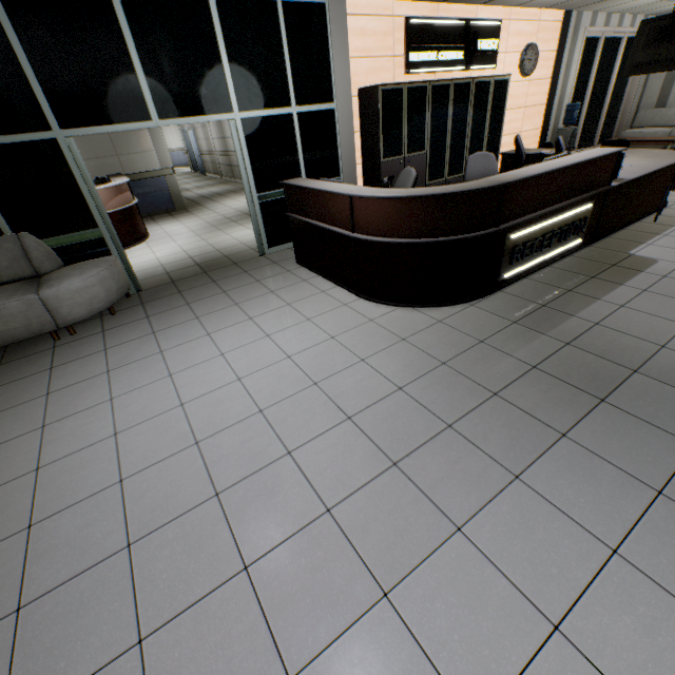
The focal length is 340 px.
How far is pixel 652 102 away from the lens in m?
10.3

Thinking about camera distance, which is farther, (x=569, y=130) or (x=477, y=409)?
(x=569, y=130)

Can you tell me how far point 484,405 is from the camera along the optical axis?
2469 mm

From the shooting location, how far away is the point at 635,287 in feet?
12.0

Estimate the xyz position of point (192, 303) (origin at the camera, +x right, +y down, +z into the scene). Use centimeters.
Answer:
(-192, -45, 448)

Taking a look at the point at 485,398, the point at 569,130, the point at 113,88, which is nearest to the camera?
the point at 485,398

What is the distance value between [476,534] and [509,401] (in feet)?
3.51

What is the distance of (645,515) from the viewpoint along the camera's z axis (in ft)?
5.70

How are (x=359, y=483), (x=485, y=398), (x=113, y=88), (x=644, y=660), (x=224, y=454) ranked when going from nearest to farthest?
(x=644, y=660) → (x=359, y=483) → (x=224, y=454) → (x=485, y=398) → (x=113, y=88)

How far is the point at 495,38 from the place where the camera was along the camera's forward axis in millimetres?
6570

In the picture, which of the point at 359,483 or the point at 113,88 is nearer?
the point at 359,483

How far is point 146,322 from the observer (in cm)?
414

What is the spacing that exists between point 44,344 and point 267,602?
4044 millimetres

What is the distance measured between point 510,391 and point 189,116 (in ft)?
16.6

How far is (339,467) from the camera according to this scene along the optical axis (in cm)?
215

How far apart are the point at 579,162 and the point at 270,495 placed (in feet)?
14.6

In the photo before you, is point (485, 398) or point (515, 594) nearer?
point (515, 594)

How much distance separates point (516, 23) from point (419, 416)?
8640 mm

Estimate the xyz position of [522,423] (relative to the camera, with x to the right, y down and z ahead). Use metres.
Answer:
(1.26, 0.59, 2.30)

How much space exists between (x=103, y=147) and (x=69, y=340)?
24.0ft

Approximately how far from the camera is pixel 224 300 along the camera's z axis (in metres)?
4.46

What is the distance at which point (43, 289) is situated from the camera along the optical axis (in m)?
3.73

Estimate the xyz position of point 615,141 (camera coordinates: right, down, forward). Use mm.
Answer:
(5996, -4221, 7281)
